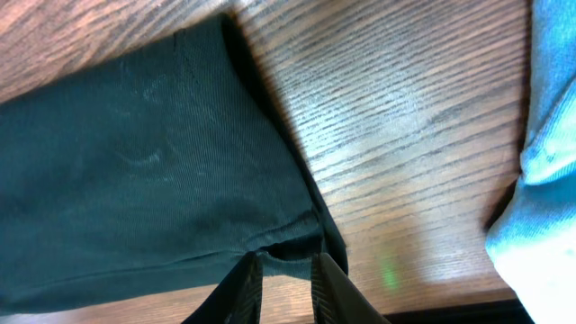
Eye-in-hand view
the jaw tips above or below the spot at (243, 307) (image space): above
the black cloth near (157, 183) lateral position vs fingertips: 66 millimeters to the left
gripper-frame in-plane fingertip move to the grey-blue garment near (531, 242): 118 millimeters to the right; 22 millimeters down
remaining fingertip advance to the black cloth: 59 millimeters
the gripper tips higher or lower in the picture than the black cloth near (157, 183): lower
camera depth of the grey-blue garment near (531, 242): 139 millimeters
